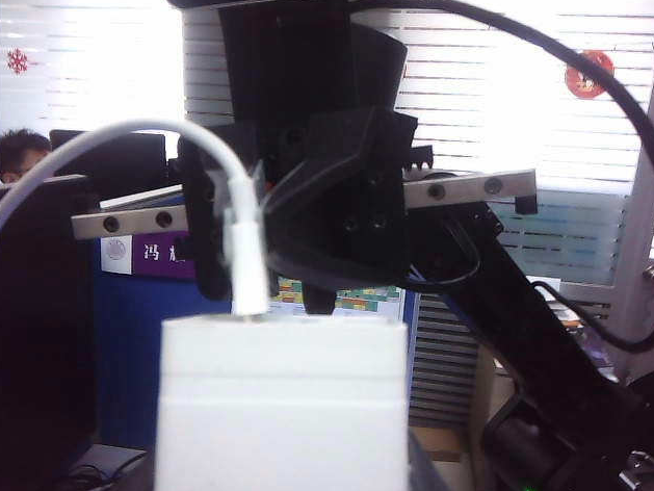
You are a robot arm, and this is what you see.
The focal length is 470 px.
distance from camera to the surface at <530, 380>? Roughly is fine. About 0.34 metres
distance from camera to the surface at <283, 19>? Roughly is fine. About 0.18 metres
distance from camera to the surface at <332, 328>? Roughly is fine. About 0.09 metres
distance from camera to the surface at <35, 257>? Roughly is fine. About 0.53 metres
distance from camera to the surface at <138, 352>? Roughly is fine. About 0.87 metres
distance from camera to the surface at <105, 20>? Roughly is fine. About 1.60 metres
